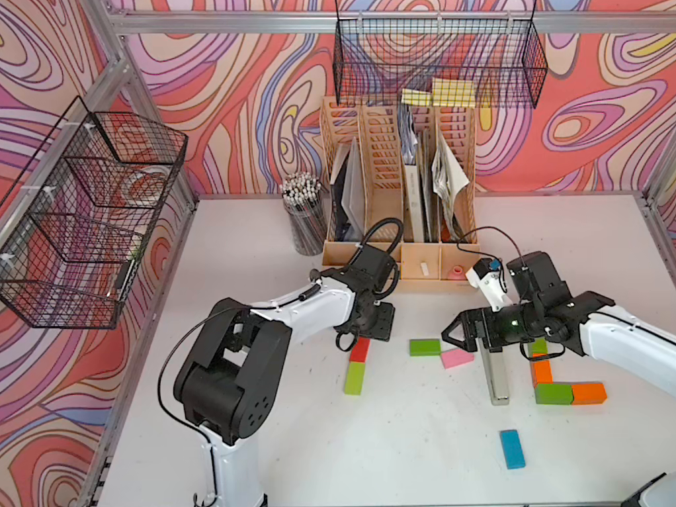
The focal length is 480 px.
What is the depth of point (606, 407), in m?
0.892
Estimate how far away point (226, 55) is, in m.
0.980
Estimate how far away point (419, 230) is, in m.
0.989
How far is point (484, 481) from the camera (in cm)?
81.2
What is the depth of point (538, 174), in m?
1.229
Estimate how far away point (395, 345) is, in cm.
96.2
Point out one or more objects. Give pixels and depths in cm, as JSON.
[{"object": "dark green block near organizer", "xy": [546, 394], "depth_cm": 90.2}, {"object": "green block", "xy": [418, 346], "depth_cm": 95.9}, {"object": "clear cup of pencils", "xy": [304, 198], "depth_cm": 97.5}, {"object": "black white stapler", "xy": [496, 362], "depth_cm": 90.6}, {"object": "teal block", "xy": [512, 451], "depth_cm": 83.2}, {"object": "beige desk organizer", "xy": [405, 178], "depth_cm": 87.6}]
